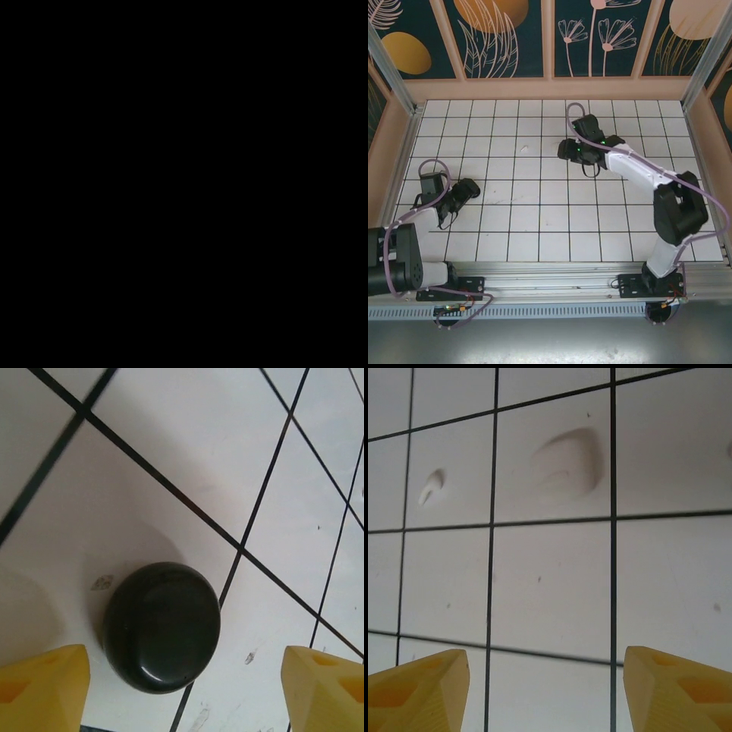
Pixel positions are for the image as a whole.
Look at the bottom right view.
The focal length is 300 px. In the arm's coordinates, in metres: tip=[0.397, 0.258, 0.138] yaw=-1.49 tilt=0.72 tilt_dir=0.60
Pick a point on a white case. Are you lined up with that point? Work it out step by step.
White case: pixel (568, 463)
Going straight down, the gripper lands at: (617, 626)
Error right in the picture ≈ -0.028 m
Error up in the picture ≈ 0.120 m
Picture right, in the arm's axes = (cos(yaw), sin(yaw)) = (cos(-1.49), sin(-1.49)) = (0.081, -0.997)
Picture up, in the arm's axes = (-sin(yaw), cos(yaw)) = (0.997, 0.081)
Move = error right · picture right + error up · picture up = -0.028 · (0.081, -0.997) + 0.120 · (0.997, 0.081) = (0.117, 0.038) m
Goal = tip + move = (0.397, 0.258) + (0.117, 0.038) = (0.514, 0.296) m
Distance to move = √(0.117² + 0.038²) = 0.123 m
Lined up (within 0.02 m)? 0.123 ≥ 0.02, so no
